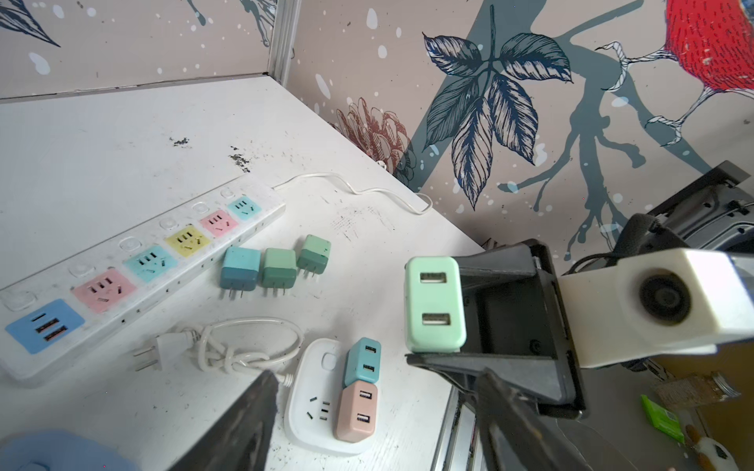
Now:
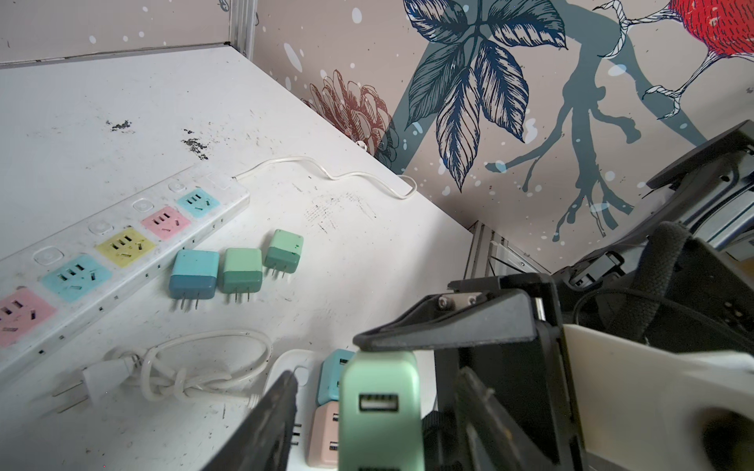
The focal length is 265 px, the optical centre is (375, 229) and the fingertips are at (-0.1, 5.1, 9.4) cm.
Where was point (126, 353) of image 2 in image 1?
[186, 328]
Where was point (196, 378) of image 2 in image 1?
[241, 356]
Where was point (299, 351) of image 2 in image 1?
[327, 340]
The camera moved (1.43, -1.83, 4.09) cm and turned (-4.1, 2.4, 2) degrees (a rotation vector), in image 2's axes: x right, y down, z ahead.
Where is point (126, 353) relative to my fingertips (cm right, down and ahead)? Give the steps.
In image 1: (186, 328)
Lens distortion: small
Without the rotation = (186, 328) rotated by (4.1, -2.4, -2) degrees = (177, 316)
Parallax in x = 177 - 126 = 51 px
Pixels from centre = 177 - 375 = -198 px
Depth = (focal length * move right - pixels from centre * move ahead) / parallax = (265 * 1.43 - (-198) * 4.09) / 51 = (378.95 - (-809.82)) / 51 = 1188.77 / 51 = 23.3 cm
Right of the camera ≈ -22.0 cm
Down from the camera ≈ 10.2 cm
Offset = (right, down, depth) - fingertips = (-22.0, 10.2, 23.3) - (-0.1, 5.1, 9.4) = (-21.9, 5.1, 13.9) cm
Between the fingers? no
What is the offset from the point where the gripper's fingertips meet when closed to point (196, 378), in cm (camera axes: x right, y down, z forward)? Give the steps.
In image 1: (241, 356)
Lens distortion: small
Without the rotation = (241, 356) rotated by (4.1, -2.4, -2) degrees = (236, 341)
Parallax in x = 236 - 196 = 40 px
Pixels from centre = 236 - 375 = -139 px
Depth = (focal length * move right - pixels from centre * move ahead) / parallax = (265 * 1.43 - (-139) * 4.09) / 40 = (378.95 - (-568.51)) / 40 = 947.46 / 40 = 23.7 cm
Right of the camera ≈ -16.0 cm
Down from the camera ≈ 12.5 cm
Offset = (right, down, depth) - fingertips = (-16.0, 12.5, 23.7) - (-0.1, 5.1, 9.4) = (-15.9, 7.4, 14.3) cm
Between the fingers? no
